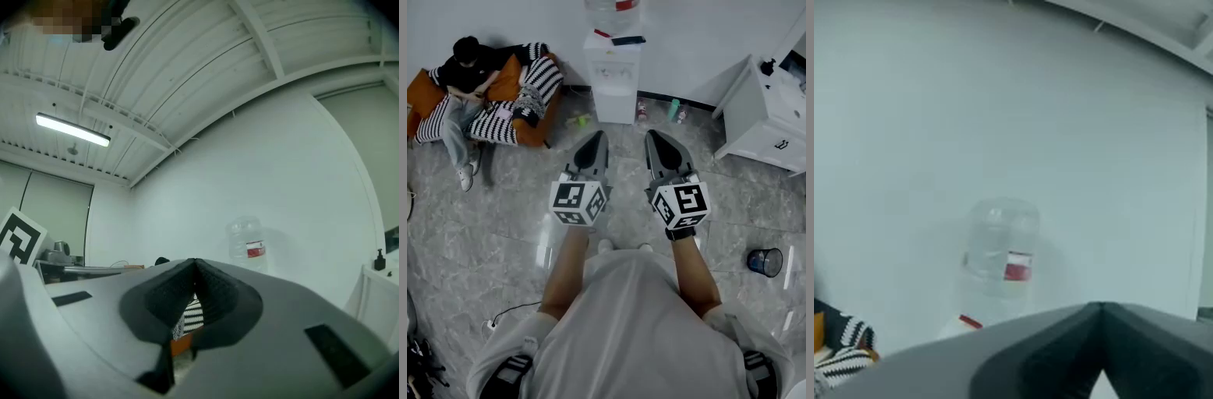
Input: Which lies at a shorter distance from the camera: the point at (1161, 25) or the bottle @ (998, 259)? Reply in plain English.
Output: It's the bottle @ (998, 259).
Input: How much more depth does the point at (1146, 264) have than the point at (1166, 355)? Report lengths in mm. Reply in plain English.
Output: 975 mm behind.
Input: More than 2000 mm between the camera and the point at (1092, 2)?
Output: nope
